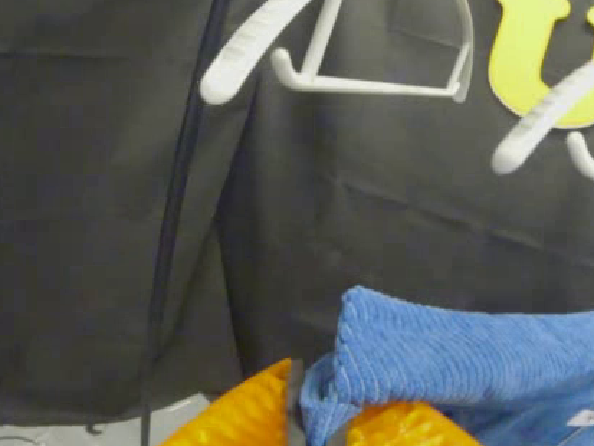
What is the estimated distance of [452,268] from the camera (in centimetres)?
90.3

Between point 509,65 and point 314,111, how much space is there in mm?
450

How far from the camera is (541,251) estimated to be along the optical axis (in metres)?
0.83

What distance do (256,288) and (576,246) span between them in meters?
0.72

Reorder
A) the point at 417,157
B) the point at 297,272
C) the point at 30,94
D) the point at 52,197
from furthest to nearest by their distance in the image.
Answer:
the point at 297,272, the point at 417,157, the point at 52,197, the point at 30,94

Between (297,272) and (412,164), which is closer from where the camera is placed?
(412,164)

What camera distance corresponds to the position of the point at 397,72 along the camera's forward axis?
3.038ft

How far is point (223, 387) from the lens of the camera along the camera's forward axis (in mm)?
1263

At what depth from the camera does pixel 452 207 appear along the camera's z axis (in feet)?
2.94

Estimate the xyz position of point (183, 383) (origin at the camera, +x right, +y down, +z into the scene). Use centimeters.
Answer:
(-31.1, 52.3, 119.1)

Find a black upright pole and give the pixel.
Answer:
(186, 131)

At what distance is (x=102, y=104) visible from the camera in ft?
2.59

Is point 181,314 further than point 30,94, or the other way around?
point 181,314

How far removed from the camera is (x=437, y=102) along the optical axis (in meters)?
0.89

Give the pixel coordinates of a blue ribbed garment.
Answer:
(544, 361)

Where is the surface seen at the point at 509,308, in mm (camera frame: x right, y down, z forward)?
(424, 218, 856)

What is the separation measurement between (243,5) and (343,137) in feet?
1.33

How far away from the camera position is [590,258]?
783 mm

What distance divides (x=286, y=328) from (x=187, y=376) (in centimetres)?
36.1
